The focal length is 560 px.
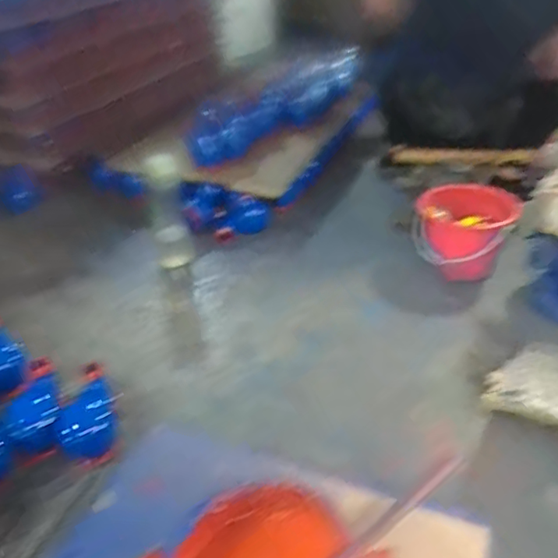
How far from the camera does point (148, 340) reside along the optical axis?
3.710 feet

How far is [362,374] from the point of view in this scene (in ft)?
3.41

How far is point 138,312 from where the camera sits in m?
1.24

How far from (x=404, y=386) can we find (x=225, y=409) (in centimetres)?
32.9

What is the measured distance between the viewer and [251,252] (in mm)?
1378

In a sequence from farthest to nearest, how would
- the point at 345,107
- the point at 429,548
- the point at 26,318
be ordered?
1. the point at 345,107
2. the point at 26,318
3. the point at 429,548

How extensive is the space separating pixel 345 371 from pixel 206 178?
0.83m

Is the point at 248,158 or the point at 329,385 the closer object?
the point at 329,385

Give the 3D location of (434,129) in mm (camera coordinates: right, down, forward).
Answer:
(397, -381, 1431)

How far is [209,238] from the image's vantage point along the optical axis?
1.43m

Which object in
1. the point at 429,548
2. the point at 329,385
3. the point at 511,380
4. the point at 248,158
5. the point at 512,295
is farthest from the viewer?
the point at 248,158

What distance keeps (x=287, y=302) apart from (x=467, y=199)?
485 millimetres

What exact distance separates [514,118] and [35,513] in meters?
1.35

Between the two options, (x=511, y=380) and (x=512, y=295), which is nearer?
(x=511, y=380)

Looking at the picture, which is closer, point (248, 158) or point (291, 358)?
point (291, 358)

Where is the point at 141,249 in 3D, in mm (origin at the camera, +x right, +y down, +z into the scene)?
(-351, -75, 1432)

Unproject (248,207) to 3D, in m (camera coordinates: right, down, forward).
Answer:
(-0.082, -0.190, 1.493)

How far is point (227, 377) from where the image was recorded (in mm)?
1091

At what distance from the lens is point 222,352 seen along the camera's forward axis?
3.708ft

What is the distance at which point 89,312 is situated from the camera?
1.27 metres

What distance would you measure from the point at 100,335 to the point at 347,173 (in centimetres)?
92.0

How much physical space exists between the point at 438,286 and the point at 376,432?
1.348 ft

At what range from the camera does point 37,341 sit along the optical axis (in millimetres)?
1245
